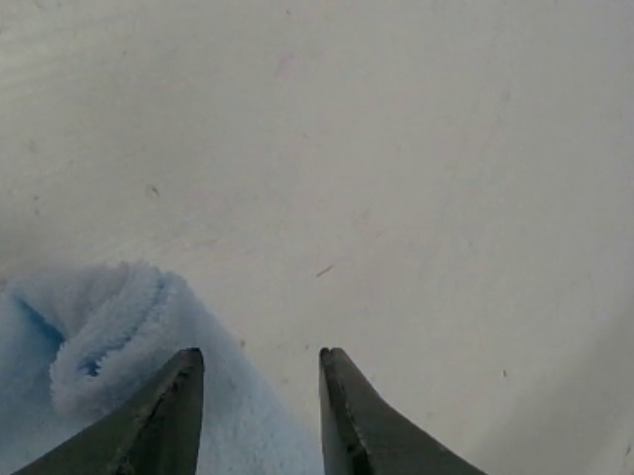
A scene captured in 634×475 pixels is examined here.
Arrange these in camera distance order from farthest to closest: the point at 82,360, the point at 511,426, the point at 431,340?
the point at 511,426 > the point at 431,340 > the point at 82,360

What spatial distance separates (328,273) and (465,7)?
0.153m

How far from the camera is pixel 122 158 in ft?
0.698

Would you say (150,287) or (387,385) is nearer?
(150,287)

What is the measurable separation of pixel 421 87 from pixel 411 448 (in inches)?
9.48

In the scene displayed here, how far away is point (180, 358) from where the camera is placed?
0.435 feet

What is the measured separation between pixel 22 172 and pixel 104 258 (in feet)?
0.120

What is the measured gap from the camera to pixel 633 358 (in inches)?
17.99

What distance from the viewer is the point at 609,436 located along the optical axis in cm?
43.9

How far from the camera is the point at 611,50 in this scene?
422 mm

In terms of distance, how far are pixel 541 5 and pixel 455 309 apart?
178 millimetres

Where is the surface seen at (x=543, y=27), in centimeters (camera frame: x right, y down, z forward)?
(12.5, -11.6, 37.0)

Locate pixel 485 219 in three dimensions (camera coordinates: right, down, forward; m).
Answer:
(0.086, -0.009, 0.341)

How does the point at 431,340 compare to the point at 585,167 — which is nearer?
the point at 431,340

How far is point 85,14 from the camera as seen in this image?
0.203 m

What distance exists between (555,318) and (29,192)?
0.303m

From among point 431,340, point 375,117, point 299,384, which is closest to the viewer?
point 299,384

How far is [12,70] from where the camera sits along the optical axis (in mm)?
190

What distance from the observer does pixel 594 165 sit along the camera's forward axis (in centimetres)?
41.2

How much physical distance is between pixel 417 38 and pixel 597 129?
17.1 centimetres

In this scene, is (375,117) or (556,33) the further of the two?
(556,33)

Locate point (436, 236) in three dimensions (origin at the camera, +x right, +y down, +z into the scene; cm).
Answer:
(5.6, 0.0, 31.6)

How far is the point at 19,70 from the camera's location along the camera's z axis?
0.191 meters
